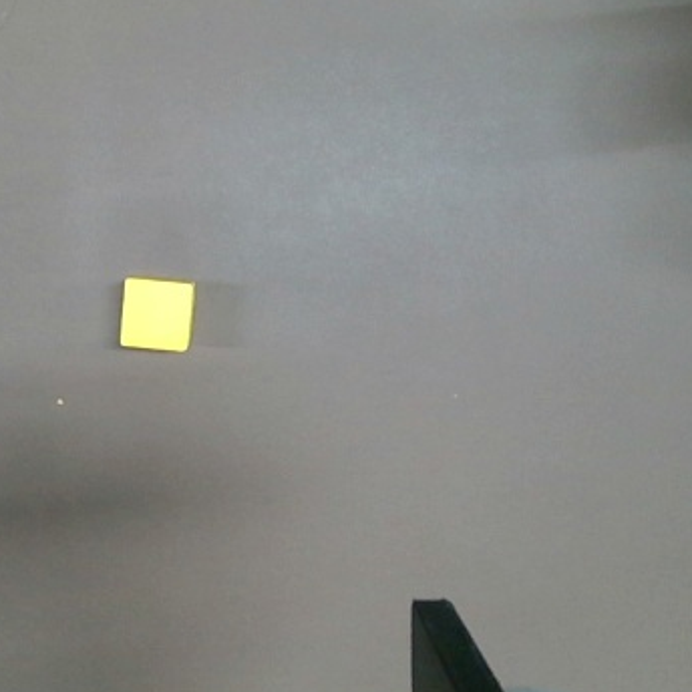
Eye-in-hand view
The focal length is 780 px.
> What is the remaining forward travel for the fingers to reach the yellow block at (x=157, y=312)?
15 inches ahead.
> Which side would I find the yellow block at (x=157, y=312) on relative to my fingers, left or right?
From what I can see, left.
